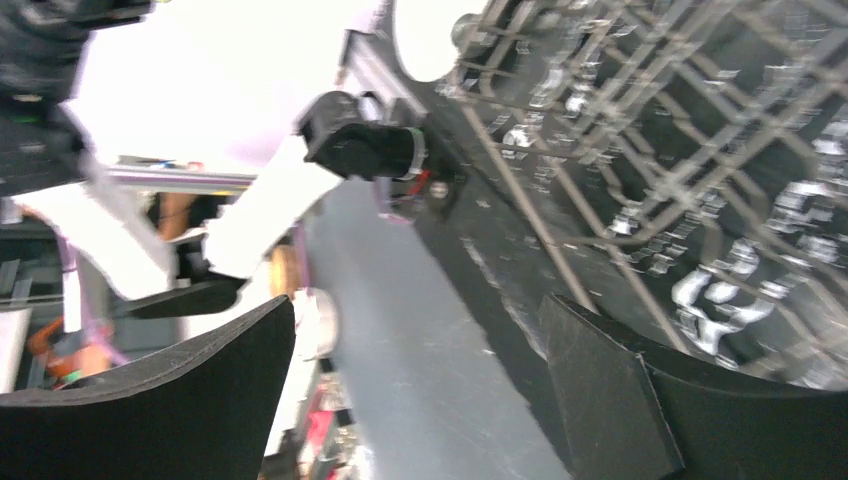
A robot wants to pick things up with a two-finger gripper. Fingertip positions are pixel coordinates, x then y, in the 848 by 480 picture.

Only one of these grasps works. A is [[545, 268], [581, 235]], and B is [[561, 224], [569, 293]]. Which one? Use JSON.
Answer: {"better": "A", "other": "slips"}

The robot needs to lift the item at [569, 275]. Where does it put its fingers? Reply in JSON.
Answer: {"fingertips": [[555, 268], [577, 246]]}

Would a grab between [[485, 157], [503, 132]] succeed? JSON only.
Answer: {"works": true}

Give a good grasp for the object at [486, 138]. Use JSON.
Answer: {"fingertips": [[484, 154], [501, 131]]}

